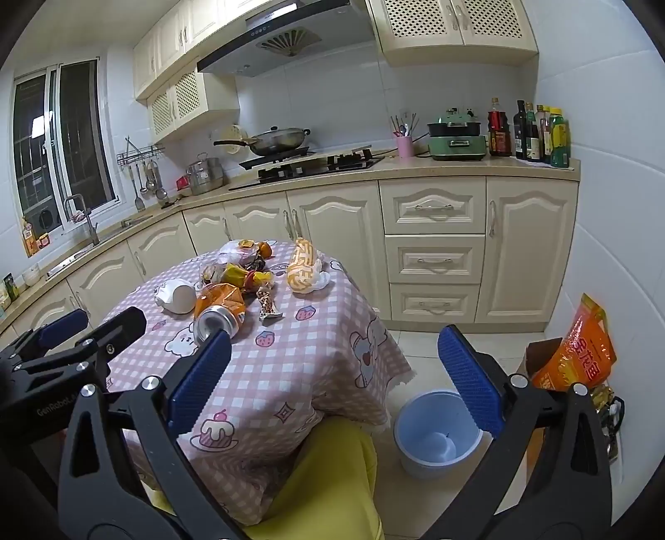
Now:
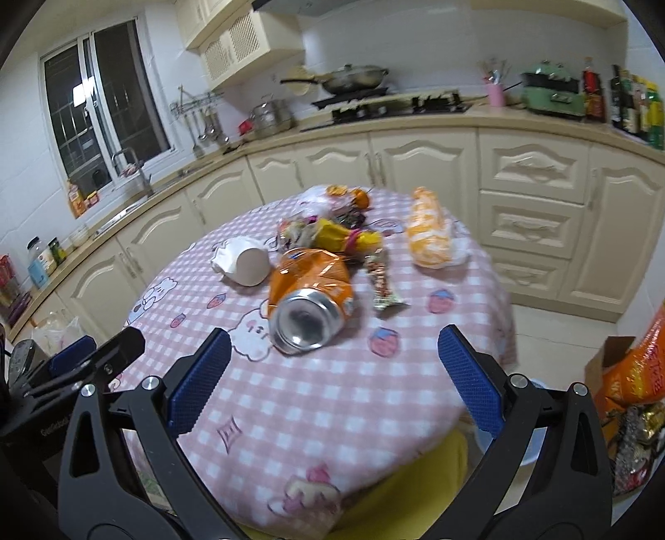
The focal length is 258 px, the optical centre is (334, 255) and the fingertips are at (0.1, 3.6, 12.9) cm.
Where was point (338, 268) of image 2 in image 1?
[236, 294]
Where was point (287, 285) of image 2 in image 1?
[204, 307]
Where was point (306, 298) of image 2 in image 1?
[215, 311]
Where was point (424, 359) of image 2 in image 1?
[288, 346]
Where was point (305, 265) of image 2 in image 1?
[216, 293]
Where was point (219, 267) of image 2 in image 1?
[160, 300]
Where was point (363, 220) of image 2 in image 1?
[264, 265]
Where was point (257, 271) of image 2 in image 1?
[187, 302]
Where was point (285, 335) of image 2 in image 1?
[203, 336]
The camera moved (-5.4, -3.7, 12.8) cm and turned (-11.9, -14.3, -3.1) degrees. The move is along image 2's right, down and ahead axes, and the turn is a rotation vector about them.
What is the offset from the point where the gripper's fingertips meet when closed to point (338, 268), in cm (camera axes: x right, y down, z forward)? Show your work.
Match in image 1: (236, 294)
Lens distortion: too large to triangulate
Depth by eye ≈ 24.2 cm
Right of the camera = (x - centre x) × depth / focal length = (338 - 334) × 24.2 / 258 = 0.4 cm
Down from the camera = (y - centre y) × depth / focal length = (268 - 255) × 24.2 / 258 = 1.2 cm
From the fingertips = (right, down, depth) - fingertips = (0.4, 1.2, 24.2) - (0.1, 3.6, 12.9) = (0.3, -2.4, 11.3) cm
Between the fingers? no
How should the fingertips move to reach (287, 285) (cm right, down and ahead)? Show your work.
Match in image 1: (204, 307)
Lens distortion: too large to triangulate
Depth by eye ≈ 25.3 cm
Right of the camera = (x - centre x) × depth / focal length = (287 - 334) × 25.3 / 258 = -4.6 cm
Down from the camera = (y - centre y) × depth / focal length = (285 - 255) × 25.3 / 258 = 2.9 cm
From the fingertips = (right, down, depth) - fingertips = (-4.6, 2.9, 25.3) - (0.1, 3.6, 12.9) = (-4.7, -0.7, 12.4) cm
Between the fingers? no
